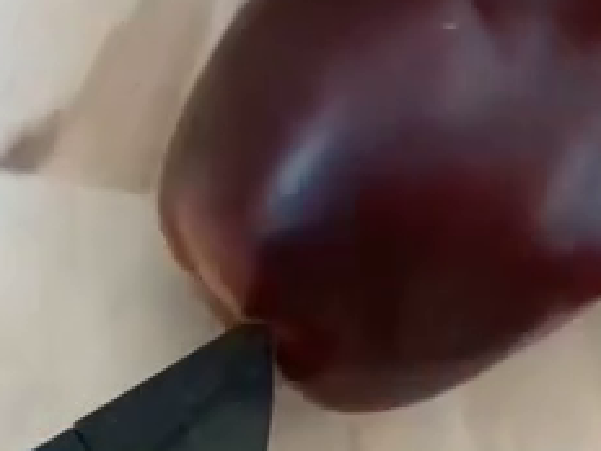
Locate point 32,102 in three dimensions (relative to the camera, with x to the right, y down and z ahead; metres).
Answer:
(-0.044, -0.020, 0.142)

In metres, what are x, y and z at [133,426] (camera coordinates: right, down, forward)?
(-0.014, 0.018, 0.075)

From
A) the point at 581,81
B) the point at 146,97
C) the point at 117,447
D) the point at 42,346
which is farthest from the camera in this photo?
the point at 146,97

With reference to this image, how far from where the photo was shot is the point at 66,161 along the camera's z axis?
0.455 ft

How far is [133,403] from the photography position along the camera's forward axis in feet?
0.26

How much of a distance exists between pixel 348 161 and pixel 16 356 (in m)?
0.06

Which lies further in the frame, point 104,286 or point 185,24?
point 185,24

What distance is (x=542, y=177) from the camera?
0.329ft

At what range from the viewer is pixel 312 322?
109 millimetres

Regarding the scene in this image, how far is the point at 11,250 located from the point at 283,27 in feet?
0.18

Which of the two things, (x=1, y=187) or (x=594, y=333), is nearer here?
(x=1, y=187)

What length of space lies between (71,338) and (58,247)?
1.5cm

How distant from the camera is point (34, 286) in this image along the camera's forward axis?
0.416ft

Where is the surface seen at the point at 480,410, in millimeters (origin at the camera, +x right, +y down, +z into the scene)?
(31, 32, 143)

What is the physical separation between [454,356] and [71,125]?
7.5 centimetres

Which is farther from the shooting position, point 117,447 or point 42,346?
point 42,346

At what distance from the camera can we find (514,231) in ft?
0.33

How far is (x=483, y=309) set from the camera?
4.19 inches

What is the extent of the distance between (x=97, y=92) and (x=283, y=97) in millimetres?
56

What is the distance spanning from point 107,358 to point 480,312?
0.180ft

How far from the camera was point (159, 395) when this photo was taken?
0.269ft

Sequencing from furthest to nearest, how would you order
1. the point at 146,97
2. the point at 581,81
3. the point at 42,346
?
the point at 146,97
the point at 42,346
the point at 581,81

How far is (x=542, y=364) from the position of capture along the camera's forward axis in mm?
152
